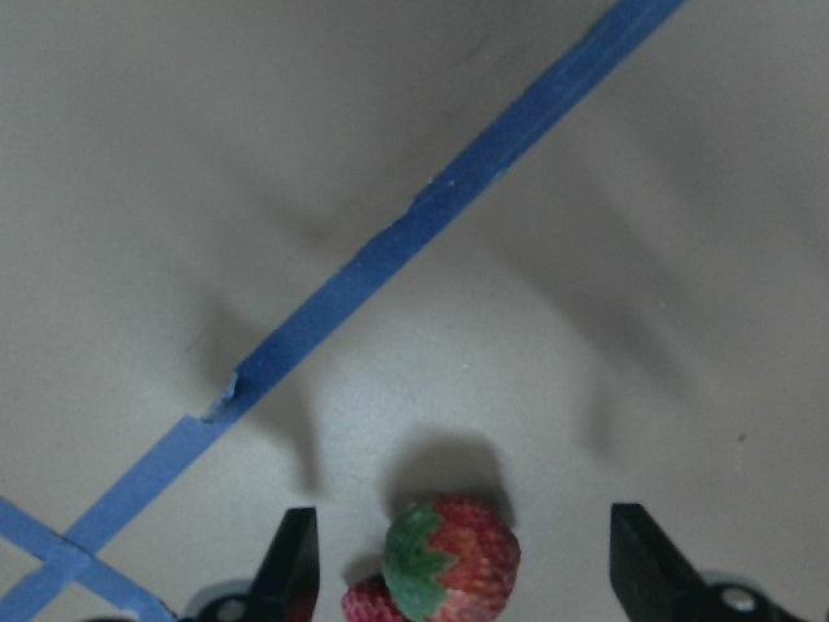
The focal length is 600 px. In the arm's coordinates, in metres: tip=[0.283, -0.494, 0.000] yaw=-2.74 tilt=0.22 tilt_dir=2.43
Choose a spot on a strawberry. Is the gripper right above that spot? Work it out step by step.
Strawberry: at (454, 556)
Going straight down, the gripper lands at: (462, 529)
Offset right in the image ≈ -0.005 m
Offset up in the image ≈ 0.008 m (as if seen from straight overhead; perspective puts the point's pixel below the landing spot)
Image right, in the arm's axes = (cos(yaw), sin(yaw)) = (cos(-2.74), sin(-2.74)) = (-0.920, -0.391)
Image up, in the arm's axes = (-sin(yaw), cos(yaw)) = (0.391, -0.920)
Move = offset right × image right + offset up × image up = -0.005 × (-0.920, -0.391) + 0.008 × (0.391, -0.920) = (0.008, -0.005) m
Target = tip + move = (0.283, -0.494) + (0.008, -0.005) = (0.291, -0.499) m
Distance to move = √(0.008² + (-0.005)²) = 0.009 m
Lined up (within 0.02 m)? 0.009 < 0.02, so yes
